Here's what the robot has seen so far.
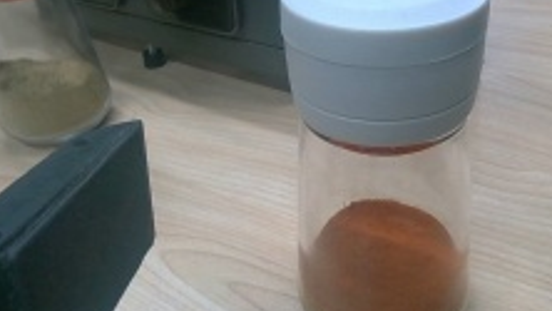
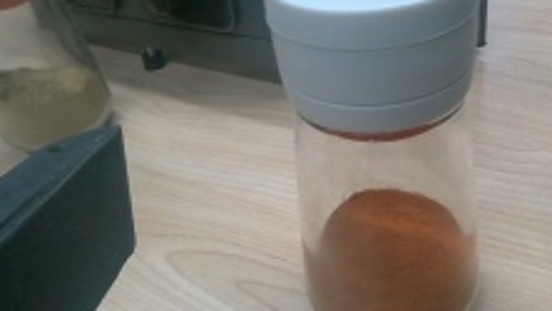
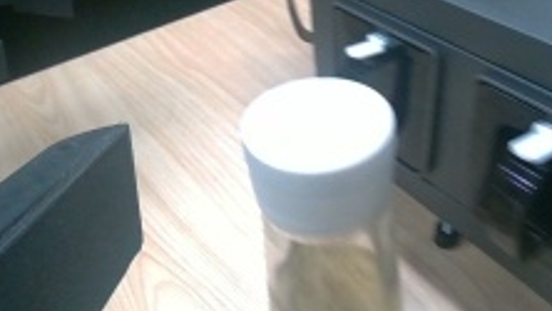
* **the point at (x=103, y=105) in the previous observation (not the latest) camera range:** 32.7cm.
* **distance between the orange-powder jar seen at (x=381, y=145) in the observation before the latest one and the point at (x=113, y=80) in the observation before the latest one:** 30.1cm.
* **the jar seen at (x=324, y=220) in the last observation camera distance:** 22.0cm.
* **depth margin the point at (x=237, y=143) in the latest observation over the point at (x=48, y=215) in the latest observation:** 35.2cm.
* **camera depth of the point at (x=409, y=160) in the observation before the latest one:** 13.7cm.
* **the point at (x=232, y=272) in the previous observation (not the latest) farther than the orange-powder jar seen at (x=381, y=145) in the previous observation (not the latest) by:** 9.4cm.
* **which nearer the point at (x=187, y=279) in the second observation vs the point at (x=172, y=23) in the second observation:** The point at (x=187, y=279) in the second observation.
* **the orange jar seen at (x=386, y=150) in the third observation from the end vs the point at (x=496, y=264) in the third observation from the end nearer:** The orange jar seen at (x=386, y=150) in the third observation from the end.
